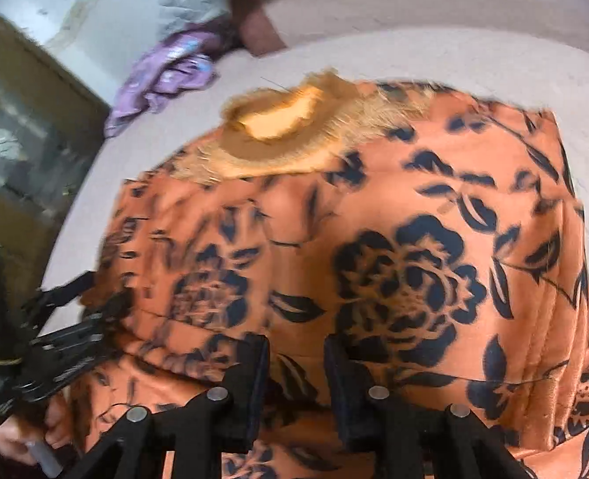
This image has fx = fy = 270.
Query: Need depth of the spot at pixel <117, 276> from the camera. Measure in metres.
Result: From where the picture was taken, the spot at pixel <117, 276> is about 0.213 metres away.
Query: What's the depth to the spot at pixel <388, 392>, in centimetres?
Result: The distance from the camera to the spot at pixel <388, 392> is 7.0 centimetres.
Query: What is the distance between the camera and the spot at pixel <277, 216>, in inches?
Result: The camera sees the spot at pixel <277, 216> at a depth of 6.2 inches.
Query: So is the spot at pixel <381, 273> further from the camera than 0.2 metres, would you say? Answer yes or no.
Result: No.
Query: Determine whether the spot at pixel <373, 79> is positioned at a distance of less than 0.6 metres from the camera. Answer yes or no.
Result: Yes.
